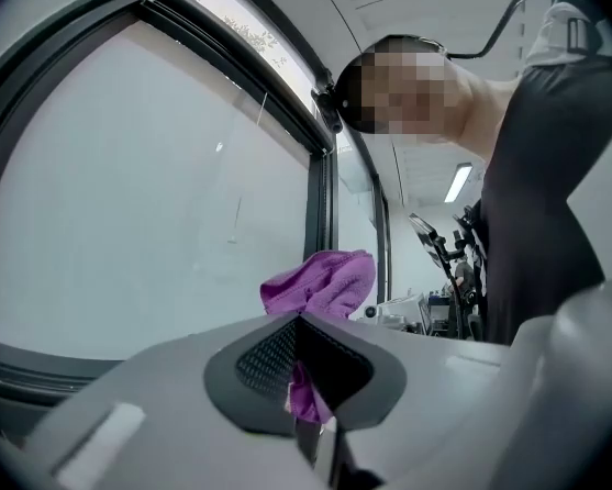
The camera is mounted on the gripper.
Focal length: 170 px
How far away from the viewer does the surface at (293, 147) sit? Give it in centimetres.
Somewhere near 62.3 cm.

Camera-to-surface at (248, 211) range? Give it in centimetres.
43.4 cm.

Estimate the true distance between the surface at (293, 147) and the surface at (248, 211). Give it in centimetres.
Around 38.2 cm, point to point.

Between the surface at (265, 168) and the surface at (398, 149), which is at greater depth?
The surface at (398, 149), by depth.

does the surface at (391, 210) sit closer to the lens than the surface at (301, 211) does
no

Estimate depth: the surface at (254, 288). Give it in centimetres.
Roughly 44.1 cm.

